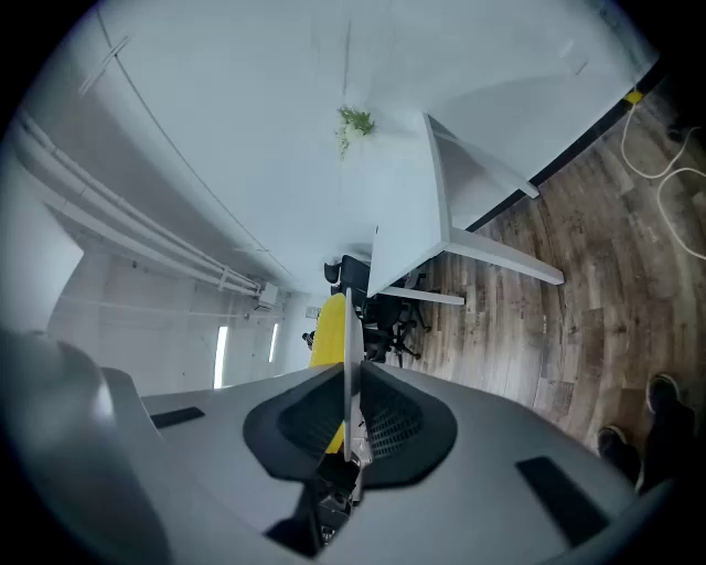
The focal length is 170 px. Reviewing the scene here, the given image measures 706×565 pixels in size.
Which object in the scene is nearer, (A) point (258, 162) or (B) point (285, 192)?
(A) point (258, 162)

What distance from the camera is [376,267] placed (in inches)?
41.39

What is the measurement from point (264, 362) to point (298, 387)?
5932mm

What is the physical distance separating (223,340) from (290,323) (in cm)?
291.1

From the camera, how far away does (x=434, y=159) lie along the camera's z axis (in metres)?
0.40

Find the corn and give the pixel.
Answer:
[327,331]

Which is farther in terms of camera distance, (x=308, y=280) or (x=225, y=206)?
(x=308, y=280)

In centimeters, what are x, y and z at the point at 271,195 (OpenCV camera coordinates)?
(-65.3, -66.1, 113.1)

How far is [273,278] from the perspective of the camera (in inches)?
164.06

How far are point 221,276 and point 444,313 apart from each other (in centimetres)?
304.8

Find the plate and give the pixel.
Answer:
(350, 337)

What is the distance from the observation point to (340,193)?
1.06 m

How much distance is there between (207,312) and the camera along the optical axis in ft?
8.31

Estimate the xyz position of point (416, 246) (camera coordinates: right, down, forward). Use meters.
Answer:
(0.171, -0.099, 0.455)

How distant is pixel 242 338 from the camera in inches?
151.95

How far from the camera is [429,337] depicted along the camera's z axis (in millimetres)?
1621

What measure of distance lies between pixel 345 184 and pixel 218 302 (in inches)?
136.53

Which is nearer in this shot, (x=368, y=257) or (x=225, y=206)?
(x=225, y=206)

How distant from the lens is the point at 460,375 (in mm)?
1063
